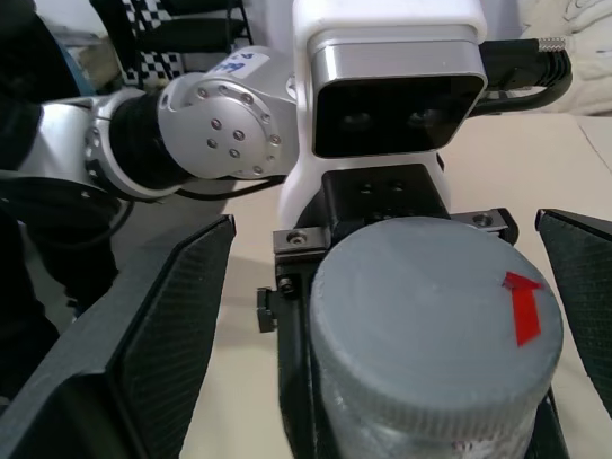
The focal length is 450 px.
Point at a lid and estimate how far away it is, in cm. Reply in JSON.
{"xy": [434, 314], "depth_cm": 7.6}
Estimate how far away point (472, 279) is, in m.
0.084
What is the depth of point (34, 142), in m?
0.243
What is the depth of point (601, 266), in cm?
7.8
